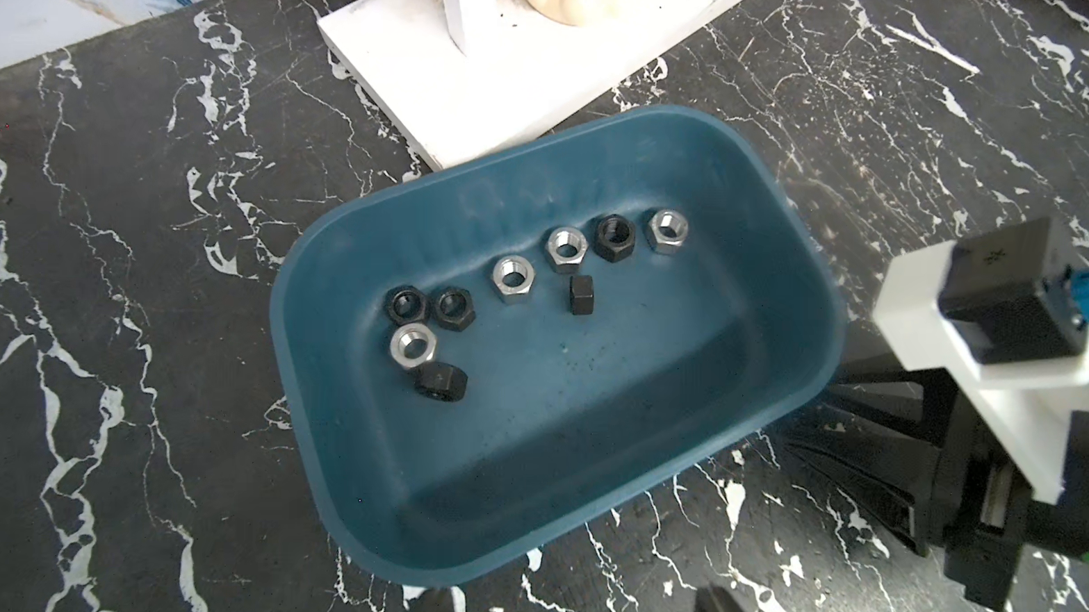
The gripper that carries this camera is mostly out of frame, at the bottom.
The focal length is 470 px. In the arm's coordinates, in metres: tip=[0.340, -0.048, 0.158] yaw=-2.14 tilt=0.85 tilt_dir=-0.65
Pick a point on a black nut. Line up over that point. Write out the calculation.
Black nut: at (442, 383)
Going straight down, the gripper lands at: (552, 569)
Offset right in the image ≈ -0.059 m
Offset up in the image ≈ 0.083 m
Image right, in the arm's axes = (cos(yaw), sin(yaw)) = (cos(-2.14), sin(-2.14)) = (-0.539, -0.842)
Image up, in the arm's axes = (-sin(yaw), cos(yaw)) = (0.842, -0.539)
Move = offset right × image right + offset up × image up = -0.059 × (-0.539, -0.842) + 0.083 × (0.842, -0.539) = (0.102, 0.005) m
Target = tip + move = (0.340, -0.048) + (0.102, 0.005) = (0.442, -0.043) m
Distance to move = √(0.102² + 0.005²) = 0.102 m
Already lined up (within 0.02 m)? 0.102 ≥ 0.02, so no
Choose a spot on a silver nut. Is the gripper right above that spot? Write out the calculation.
Silver nut: at (567, 244)
Going straight down, the gripper lands at: (552, 569)
Offset right in the image ≈ 0.005 m
Offset up in the image ≈ 0.175 m
Image right, in the arm's axes = (cos(yaw), sin(yaw)) = (cos(-2.14), sin(-2.14)) = (-0.539, -0.842)
Image up, in the arm's axes = (-sin(yaw), cos(yaw)) = (0.842, -0.539)
Move = offset right × image right + offset up × image up = 0.005 × (-0.539, -0.842) + 0.175 × (0.842, -0.539) = (0.145, -0.099) m
Target = tip + move = (0.340, -0.048) + (0.145, -0.099) = (0.485, -0.147) m
Distance to move = √(0.145² + (-0.099)²) = 0.176 m
Lined up (within 0.02 m)? 0.176 ≥ 0.02, so no
